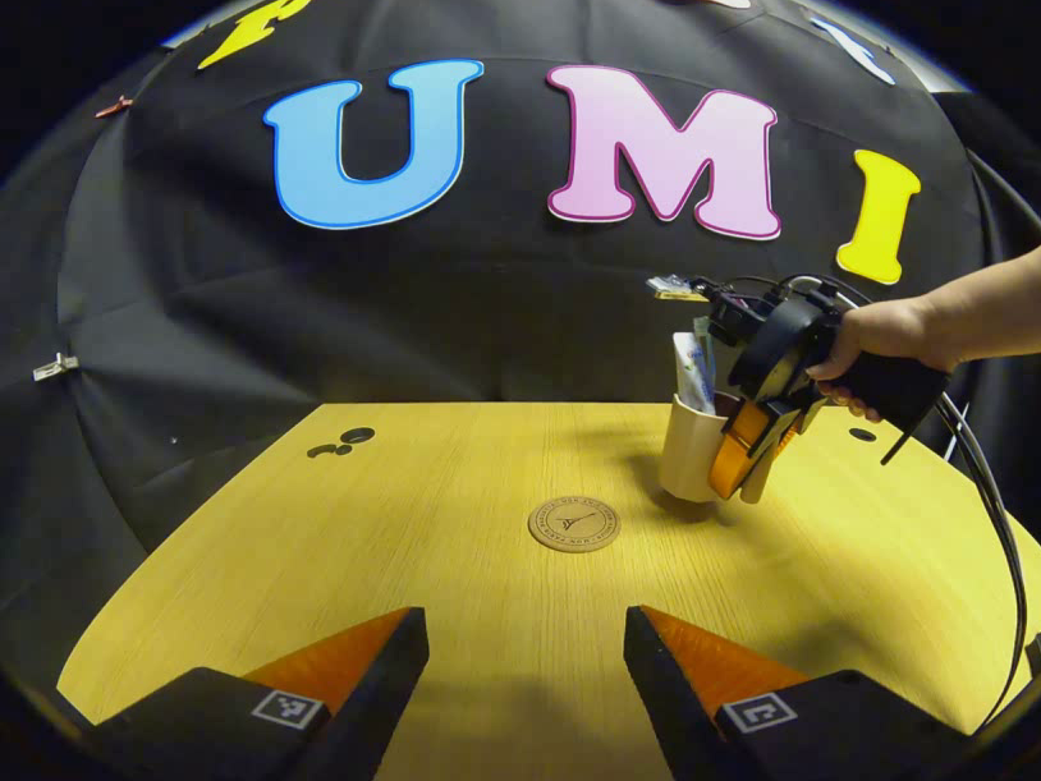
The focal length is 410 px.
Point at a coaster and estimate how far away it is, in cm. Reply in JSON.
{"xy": [572, 523], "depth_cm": 37.2}
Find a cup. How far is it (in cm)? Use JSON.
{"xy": [691, 449], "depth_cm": 35.6}
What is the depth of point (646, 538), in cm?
34.8
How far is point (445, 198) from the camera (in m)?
0.454
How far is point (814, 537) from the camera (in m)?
0.319
